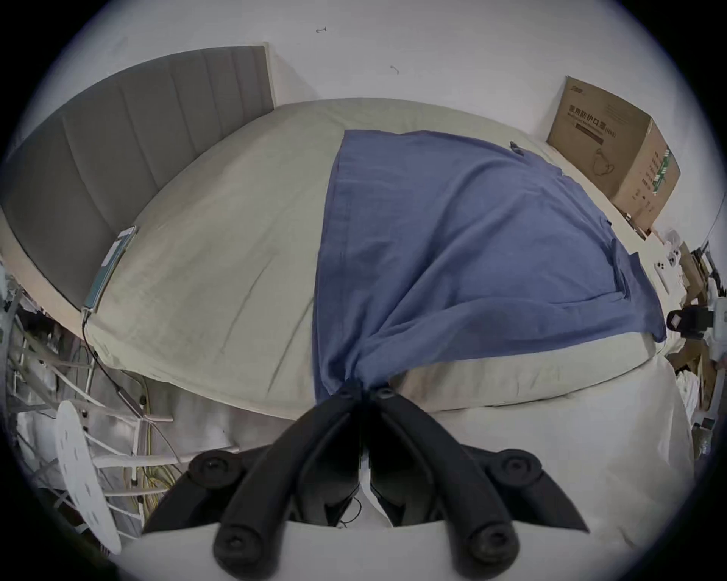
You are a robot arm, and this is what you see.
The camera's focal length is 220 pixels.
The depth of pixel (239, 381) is 0.124 meters.
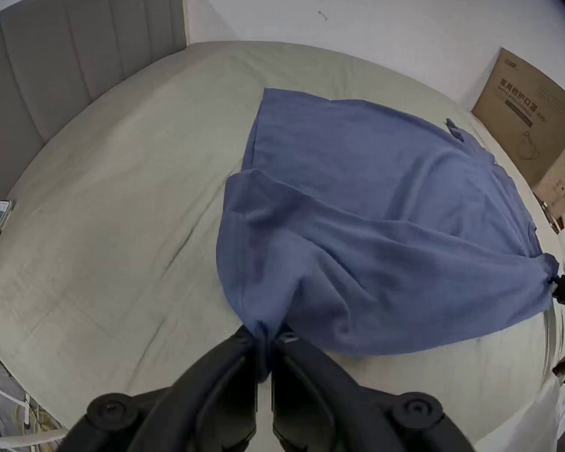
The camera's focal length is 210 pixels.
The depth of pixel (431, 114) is 0.434 meters.
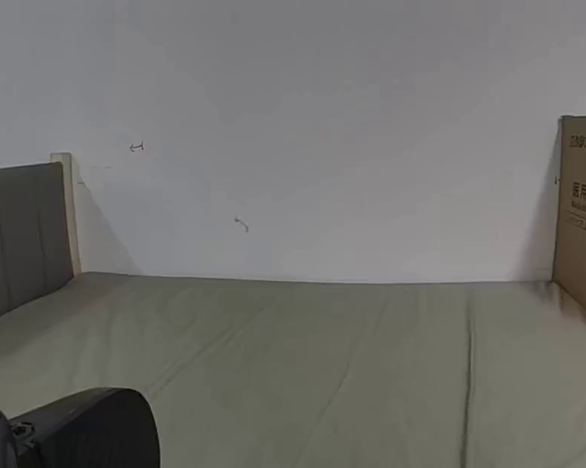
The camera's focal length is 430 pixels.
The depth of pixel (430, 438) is 0.533 meters.
